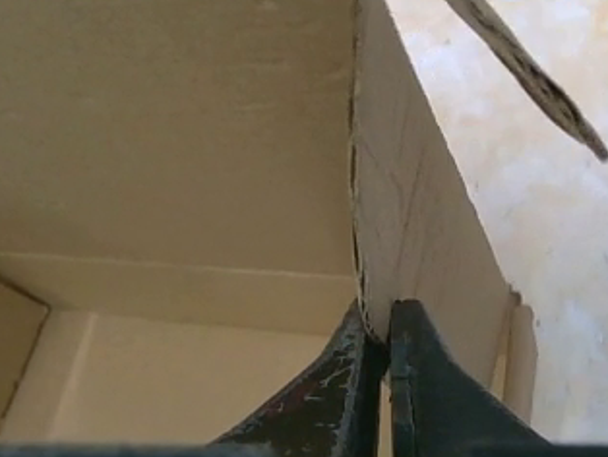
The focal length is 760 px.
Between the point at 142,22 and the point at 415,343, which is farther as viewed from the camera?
the point at 142,22

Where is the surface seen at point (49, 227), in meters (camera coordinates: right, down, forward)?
(-0.092, 0.000, 0.292)

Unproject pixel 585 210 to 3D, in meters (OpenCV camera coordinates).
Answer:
(0.128, -0.008, 0.332)

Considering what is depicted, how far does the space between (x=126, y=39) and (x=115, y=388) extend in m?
0.247

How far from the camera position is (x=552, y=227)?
0.334 meters

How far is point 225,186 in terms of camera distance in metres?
0.221

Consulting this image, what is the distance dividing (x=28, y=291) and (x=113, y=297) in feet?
0.172

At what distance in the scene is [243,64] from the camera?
0.534 feet

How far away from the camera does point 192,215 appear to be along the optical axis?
24.8cm

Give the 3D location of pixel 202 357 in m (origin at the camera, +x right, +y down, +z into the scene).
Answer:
(-0.047, 0.060, 0.365)

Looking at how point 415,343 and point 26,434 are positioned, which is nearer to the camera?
point 415,343

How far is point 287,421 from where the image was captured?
0.088 metres

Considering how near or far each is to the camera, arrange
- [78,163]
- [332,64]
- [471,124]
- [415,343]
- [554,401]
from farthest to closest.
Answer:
[471,124], [554,401], [78,163], [332,64], [415,343]

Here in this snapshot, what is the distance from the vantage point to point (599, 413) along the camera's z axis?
0.960ft

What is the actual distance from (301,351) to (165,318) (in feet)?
0.238

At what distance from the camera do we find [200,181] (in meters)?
0.223

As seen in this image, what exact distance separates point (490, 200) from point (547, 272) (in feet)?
0.150

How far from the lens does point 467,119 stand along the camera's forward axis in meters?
0.376

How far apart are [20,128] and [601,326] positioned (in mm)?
231

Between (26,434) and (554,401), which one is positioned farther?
(26,434)

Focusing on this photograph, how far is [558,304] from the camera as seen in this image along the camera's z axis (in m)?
0.318

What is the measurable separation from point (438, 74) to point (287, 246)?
182 mm

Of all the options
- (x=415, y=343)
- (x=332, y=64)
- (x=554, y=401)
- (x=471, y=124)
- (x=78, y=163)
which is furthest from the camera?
(x=471, y=124)
